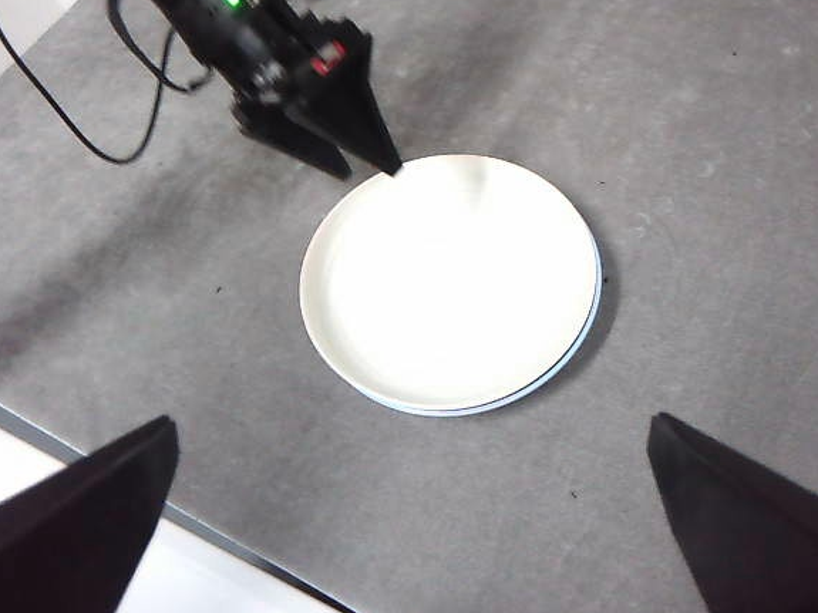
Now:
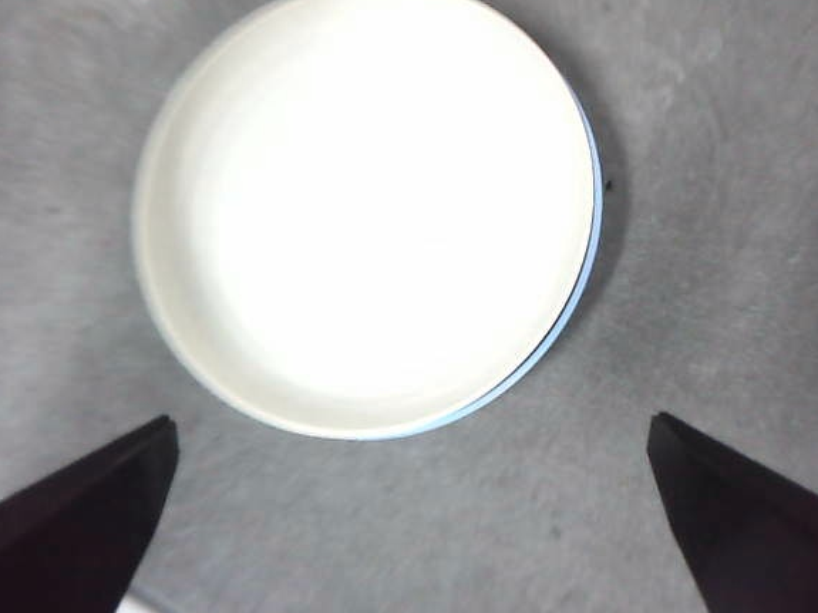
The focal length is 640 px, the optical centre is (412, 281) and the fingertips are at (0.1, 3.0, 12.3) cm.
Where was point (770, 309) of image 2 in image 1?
[712, 352]
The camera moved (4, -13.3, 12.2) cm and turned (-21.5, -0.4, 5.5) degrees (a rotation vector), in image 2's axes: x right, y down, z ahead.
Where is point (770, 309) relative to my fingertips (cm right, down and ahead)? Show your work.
Match in image 1: (712, 352)
Lens distortion: small
With the camera's turn undone = (712, 352) rotated by (21.5, 0.4, -5.5) degrees = (723, 76)
Parallax in y = 76 − 309 = -233 px
Pixels from centre = 76 − 281 = -205 px
Depth = (focal length × move down − pixels from centre × move ahead) / parallax = (640 × (-13.3) − (-205) × 12.2) / (-233) = (-8512 − (-2501)) / (-233) = -6011 / (-233) = 25.8 cm
Right of the camera = (x − centre x) × depth / focal length = (770 − 412) × 25.8 / 640 = 14.4 cm
Down from the camera = (y − centre y) × depth / focal length = (309 − 281) × 25.8 / 640 = 1.1 cm
From the fingertips = (right, down, depth) − fingertips = (14.4, 1.1, 25.8) − (0.1, 3.0, 12.3) = (14.3, -1.9, 13.5) cm
Is that point where the fingertips would close? no
